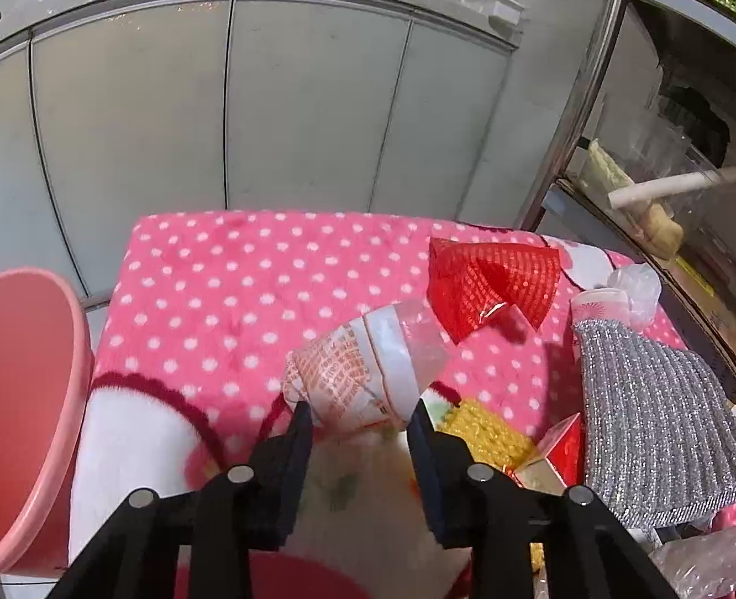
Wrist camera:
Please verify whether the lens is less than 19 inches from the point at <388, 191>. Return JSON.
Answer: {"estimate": false}
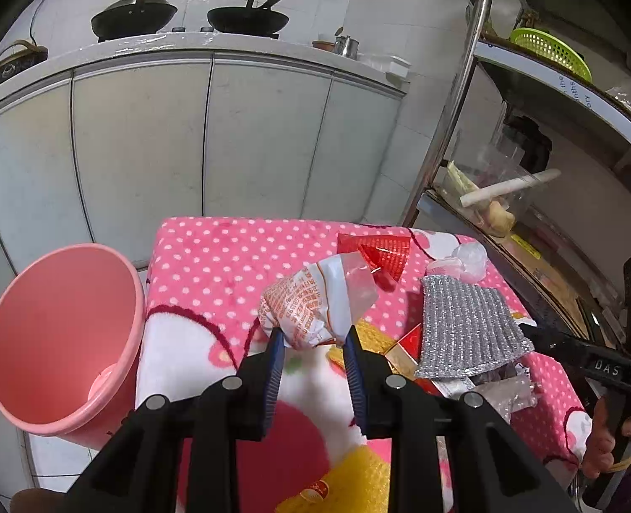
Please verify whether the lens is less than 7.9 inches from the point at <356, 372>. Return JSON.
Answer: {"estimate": true}
